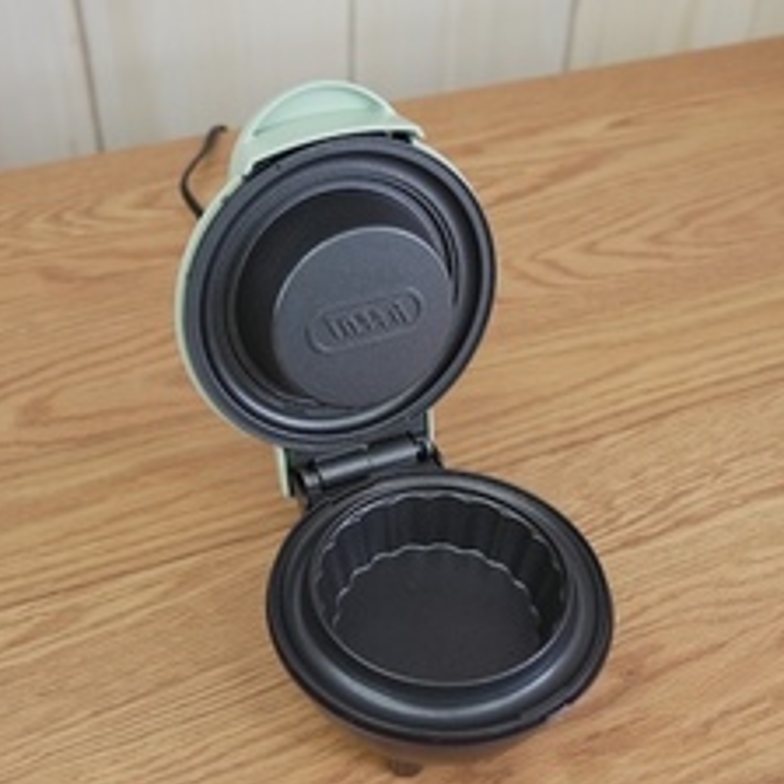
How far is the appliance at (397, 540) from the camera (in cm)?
44.2
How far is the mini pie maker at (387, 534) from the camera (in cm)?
44.2
